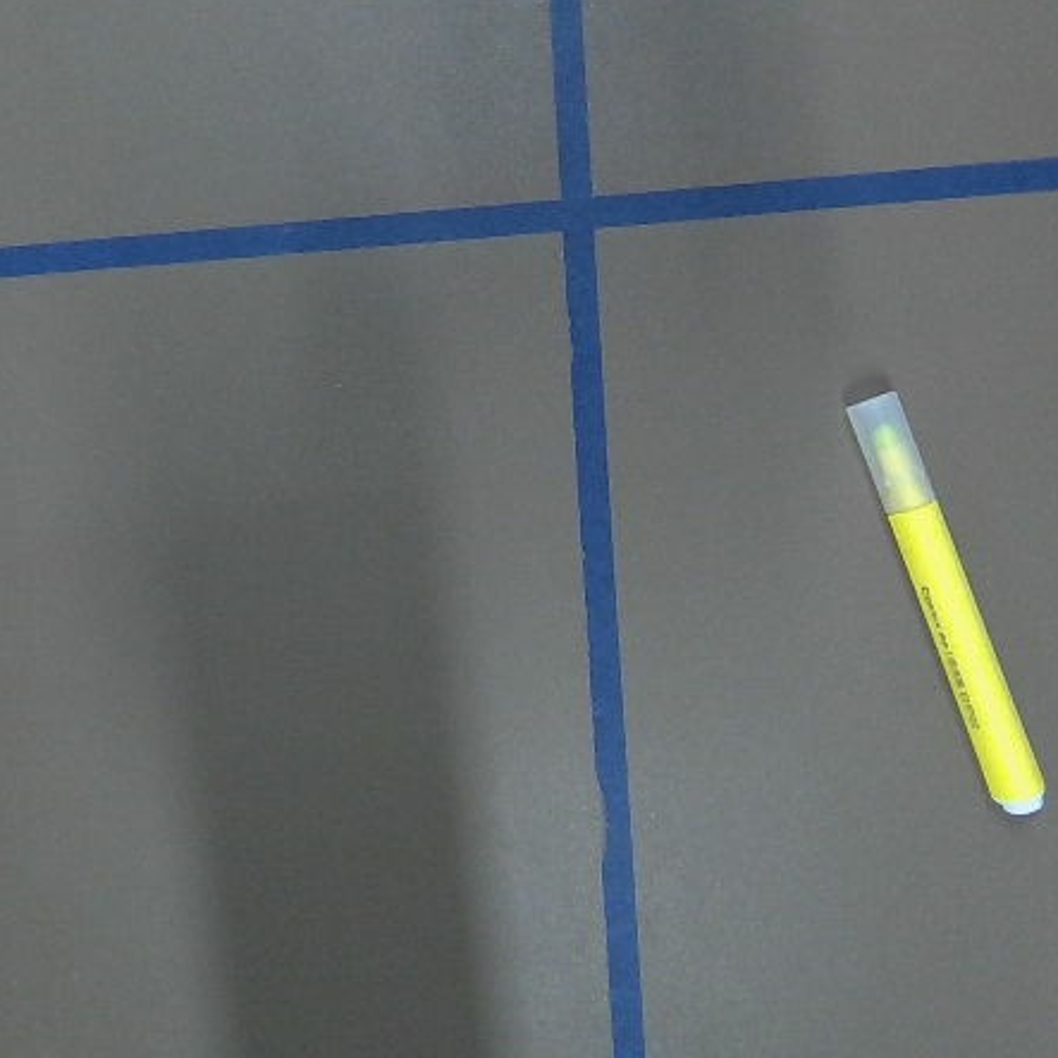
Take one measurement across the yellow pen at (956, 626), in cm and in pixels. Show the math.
True size ≈ 13.4 cm
Edges: (871, 400), (1027, 814)
Size in pixels = √((1027 − 871)² + (814 − 400)²) = 442 px
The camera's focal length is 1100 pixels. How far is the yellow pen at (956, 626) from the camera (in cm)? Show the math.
Depth = focal length × true size / size in pixels = 1100 × 13.4 / 442 = 33.3 cm
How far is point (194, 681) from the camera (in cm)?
36.3
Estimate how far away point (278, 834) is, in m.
0.362
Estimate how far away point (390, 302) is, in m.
0.356
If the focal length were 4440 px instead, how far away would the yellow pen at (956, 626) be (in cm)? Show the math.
Depth = focal length × true size / size in pixels = 4440 × 13.4 / 442 = 134.6 cm
